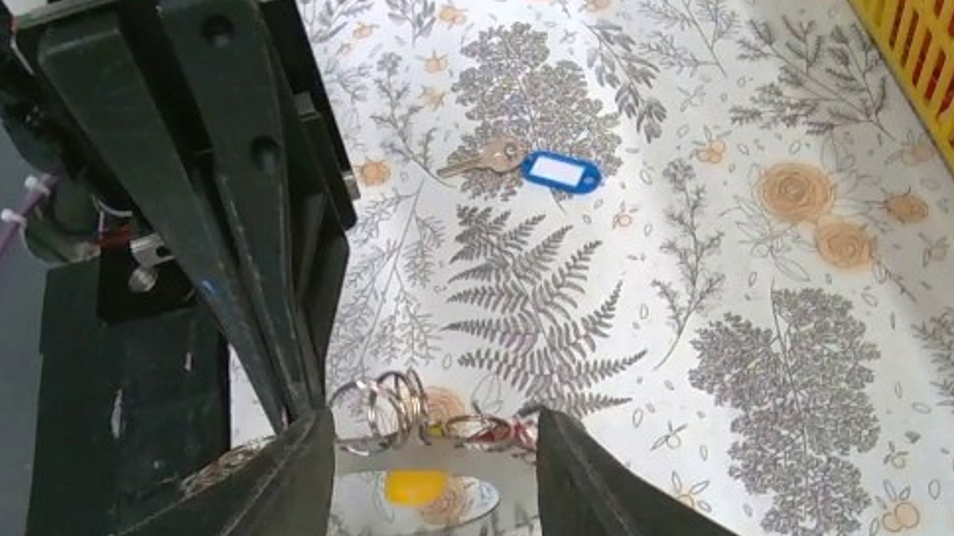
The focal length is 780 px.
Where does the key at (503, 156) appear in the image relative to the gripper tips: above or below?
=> above
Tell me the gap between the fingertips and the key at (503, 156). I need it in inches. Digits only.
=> 13.9
